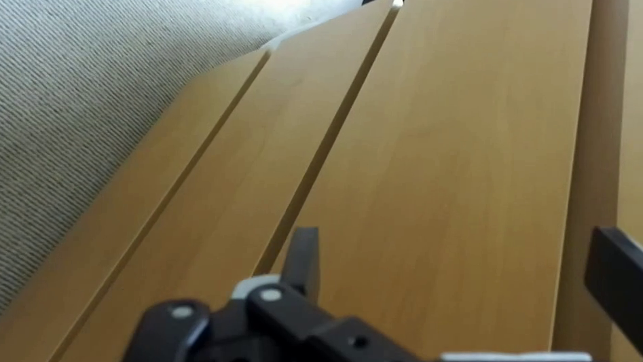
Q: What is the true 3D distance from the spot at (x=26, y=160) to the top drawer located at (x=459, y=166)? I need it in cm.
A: Approx. 64.6 centimetres
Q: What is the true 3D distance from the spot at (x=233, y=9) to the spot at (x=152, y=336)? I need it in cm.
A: Approx. 102.7 centimetres
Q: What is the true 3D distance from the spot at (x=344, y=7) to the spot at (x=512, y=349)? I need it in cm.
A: Approx. 122.8 centimetres
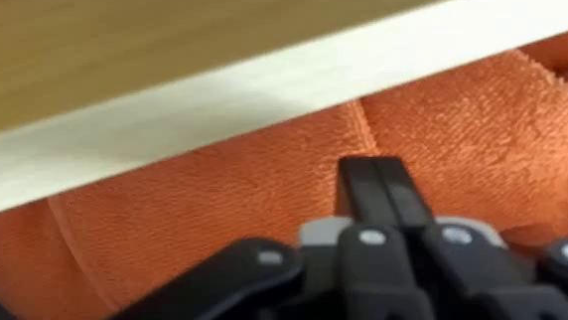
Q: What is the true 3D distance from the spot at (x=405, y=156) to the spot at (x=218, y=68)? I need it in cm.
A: Approx. 11.2 centimetres
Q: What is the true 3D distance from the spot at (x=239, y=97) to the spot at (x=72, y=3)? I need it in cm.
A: Approx. 5.4 centimetres
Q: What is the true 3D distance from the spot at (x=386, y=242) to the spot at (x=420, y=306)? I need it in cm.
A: Approx. 2.6 centimetres
